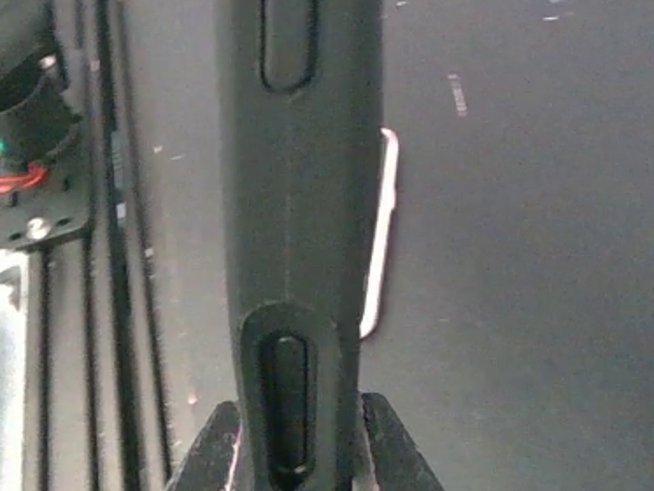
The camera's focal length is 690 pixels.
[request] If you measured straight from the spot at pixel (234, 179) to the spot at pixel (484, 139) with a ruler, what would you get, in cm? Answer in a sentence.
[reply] In the real scene, the spot at pixel (234, 179) and the spot at pixel (484, 139) are separated by 41.9 cm, point to point.
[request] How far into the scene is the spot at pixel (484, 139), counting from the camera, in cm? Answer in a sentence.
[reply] Relative to the camera, the spot at pixel (484, 139) sits at a depth of 45.7 cm.
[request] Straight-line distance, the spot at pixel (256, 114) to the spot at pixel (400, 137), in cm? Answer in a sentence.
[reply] From the spot at pixel (256, 114) to the spot at pixel (400, 137) it is 42.3 cm.
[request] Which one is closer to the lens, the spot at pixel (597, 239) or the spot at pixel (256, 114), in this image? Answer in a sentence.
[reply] Of the spot at pixel (597, 239) and the spot at pixel (256, 114), nearest the camera position is the spot at pixel (256, 114).
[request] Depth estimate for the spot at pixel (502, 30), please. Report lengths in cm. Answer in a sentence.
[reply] The estimated depth of the spot at pixel (502, 30) from the camera is 51.0 cm.
